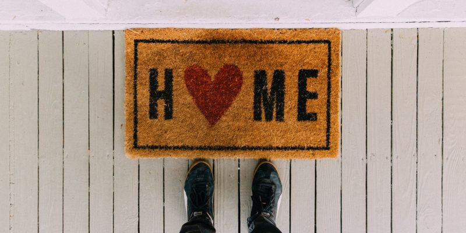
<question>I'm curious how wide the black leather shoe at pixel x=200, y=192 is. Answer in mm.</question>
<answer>98</answer>
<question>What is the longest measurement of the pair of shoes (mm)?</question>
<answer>332</answer>
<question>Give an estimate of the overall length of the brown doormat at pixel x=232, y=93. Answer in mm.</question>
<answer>737</answer>
